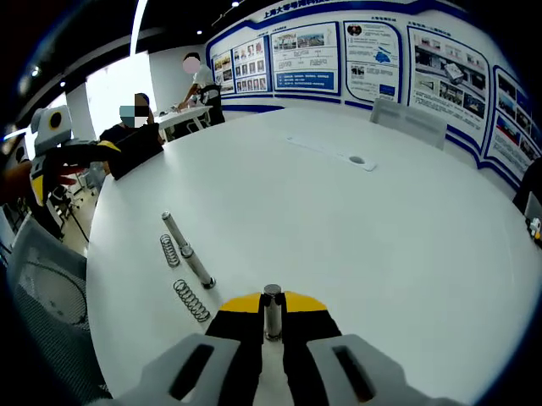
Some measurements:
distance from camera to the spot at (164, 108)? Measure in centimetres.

About 325.2 centimetres

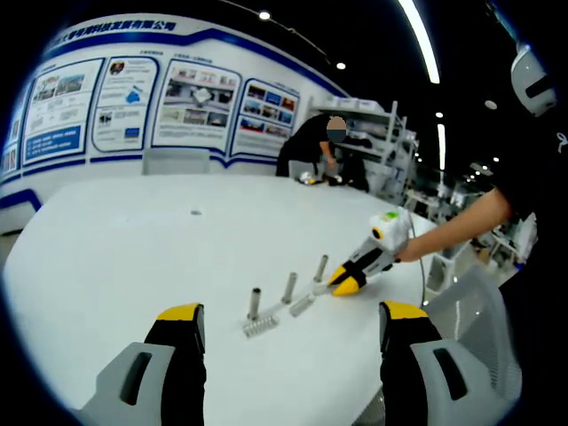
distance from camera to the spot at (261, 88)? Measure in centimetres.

About 207.4 centimetres

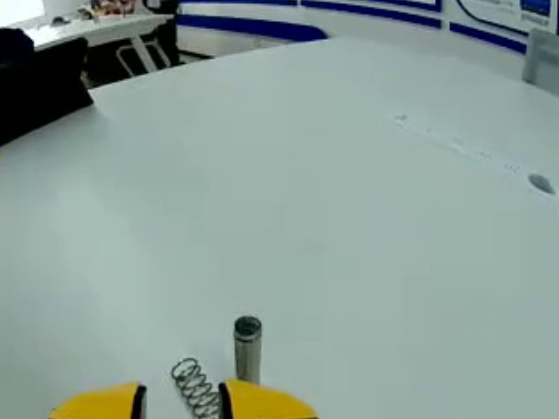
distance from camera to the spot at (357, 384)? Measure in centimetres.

About 18.4 centimetres

